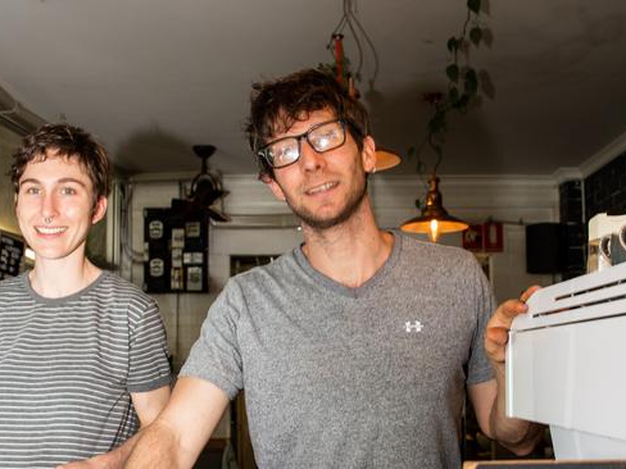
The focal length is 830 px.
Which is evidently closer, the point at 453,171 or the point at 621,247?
the point at 621,247

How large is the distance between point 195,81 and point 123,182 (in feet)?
9.83

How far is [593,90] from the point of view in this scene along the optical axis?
5.16 metres

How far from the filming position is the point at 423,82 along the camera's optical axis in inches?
198

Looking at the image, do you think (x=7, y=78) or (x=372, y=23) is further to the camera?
(x=7, y=78)

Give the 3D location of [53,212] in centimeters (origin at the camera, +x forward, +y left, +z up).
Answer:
(170, 54, 5)

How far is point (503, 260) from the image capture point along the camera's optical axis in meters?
7.94

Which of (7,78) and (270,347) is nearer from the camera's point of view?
(270,347)

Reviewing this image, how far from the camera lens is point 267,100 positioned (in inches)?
66.4

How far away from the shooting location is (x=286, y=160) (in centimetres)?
161

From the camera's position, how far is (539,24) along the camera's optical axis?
410 cm

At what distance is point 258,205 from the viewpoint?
26.2 feet

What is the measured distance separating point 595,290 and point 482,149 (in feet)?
19.3

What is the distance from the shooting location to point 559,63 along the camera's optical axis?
4.66 m

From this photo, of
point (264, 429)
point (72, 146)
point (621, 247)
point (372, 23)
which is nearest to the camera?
point (621, 247)

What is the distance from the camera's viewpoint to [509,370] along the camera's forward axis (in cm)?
127

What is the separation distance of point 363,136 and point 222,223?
627 cm

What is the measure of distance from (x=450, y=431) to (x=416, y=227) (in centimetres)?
311

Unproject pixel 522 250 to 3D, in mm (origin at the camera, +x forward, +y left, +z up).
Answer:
(7977, -2013, -154)

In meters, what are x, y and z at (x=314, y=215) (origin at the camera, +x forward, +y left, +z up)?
(1.57, 0.00, 0.04)

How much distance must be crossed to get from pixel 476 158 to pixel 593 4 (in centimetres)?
318

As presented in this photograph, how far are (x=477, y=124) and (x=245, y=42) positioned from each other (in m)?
2.22

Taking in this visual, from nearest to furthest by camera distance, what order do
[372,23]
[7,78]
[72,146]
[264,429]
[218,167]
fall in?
[264,429] → [72,146] → [372,23] → [7,78] → [218,167]
